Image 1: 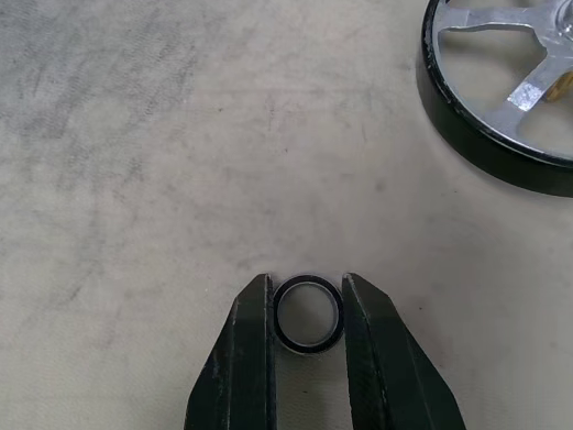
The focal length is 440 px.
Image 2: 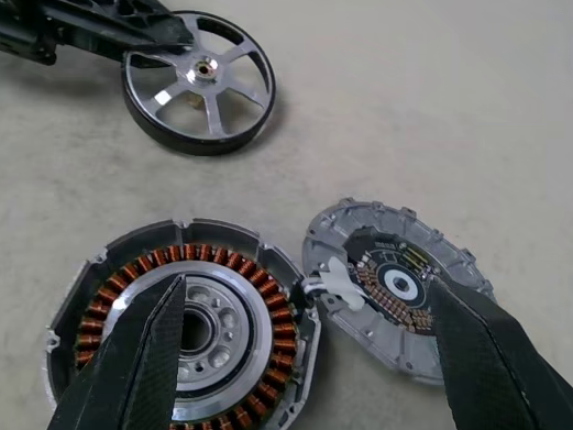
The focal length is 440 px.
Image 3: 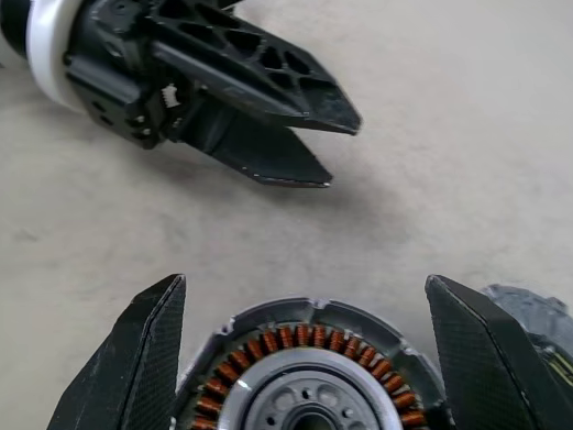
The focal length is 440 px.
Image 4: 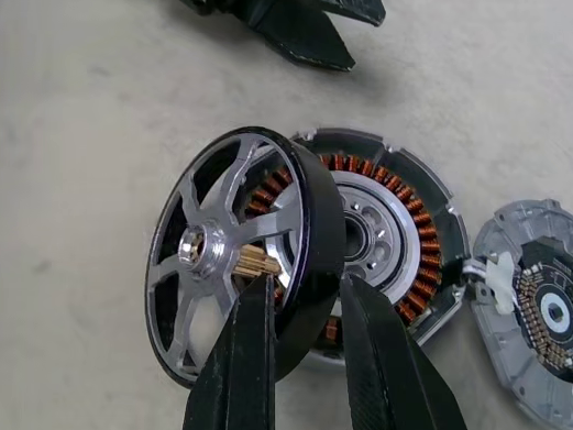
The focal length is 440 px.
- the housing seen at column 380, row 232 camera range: 16 cm
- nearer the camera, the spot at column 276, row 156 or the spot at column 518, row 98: the spot at column 276, row 156
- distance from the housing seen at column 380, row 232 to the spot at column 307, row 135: 5 cm
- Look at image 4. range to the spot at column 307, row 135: 18 cm
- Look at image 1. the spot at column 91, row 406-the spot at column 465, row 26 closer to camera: the spot at column 91, row 406
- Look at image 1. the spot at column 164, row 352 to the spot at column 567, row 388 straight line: 9 cm
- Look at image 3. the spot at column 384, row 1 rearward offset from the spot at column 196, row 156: 12 cm
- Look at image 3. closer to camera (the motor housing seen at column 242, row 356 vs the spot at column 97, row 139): the motor housing seen at column 242, row 356
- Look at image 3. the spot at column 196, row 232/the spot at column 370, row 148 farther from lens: the spot at column 370, row 148
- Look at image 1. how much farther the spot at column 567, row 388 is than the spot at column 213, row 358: 2 cm
